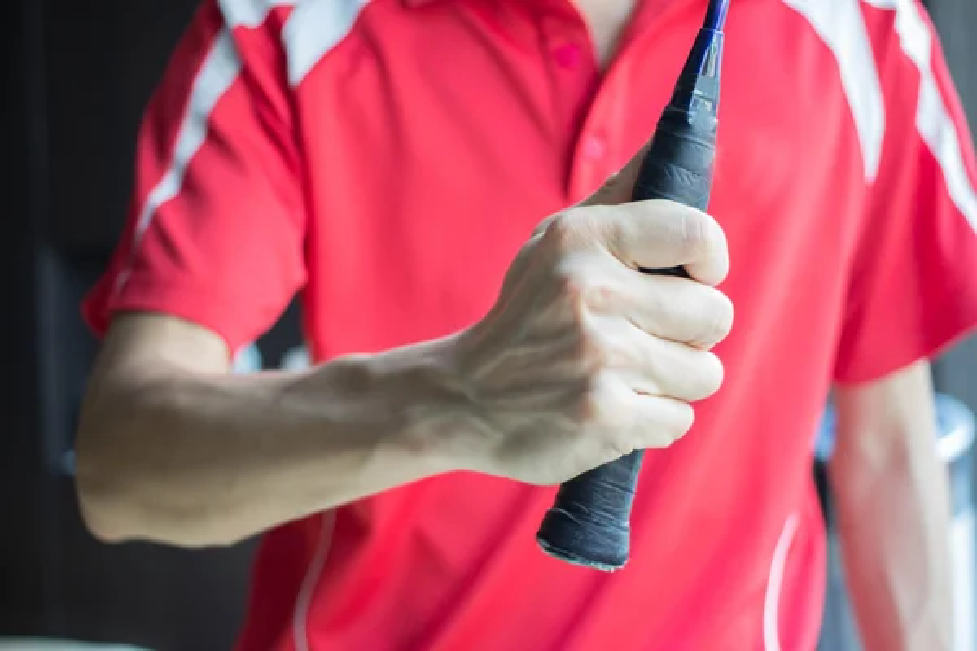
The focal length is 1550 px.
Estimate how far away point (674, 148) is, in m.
0.55
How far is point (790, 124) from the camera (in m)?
0.69
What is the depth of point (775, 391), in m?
0.71
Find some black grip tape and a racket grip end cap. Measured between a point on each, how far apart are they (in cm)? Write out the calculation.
Black grip tape: pixel (614, 482), depth ~ 57.4 cm
Racket grip end cap: pixel (582, 542), depth ~ 56.4 cm
Difference across the image ~ 2.4 cm
Depth difference = 57.4 - 56.4 = 1.0 cm
Straight-line distance = sqrt(difference across the image**2 + depth difference**2) = sqrt(2.4**2 + 1.0**2) = 2.6 cm
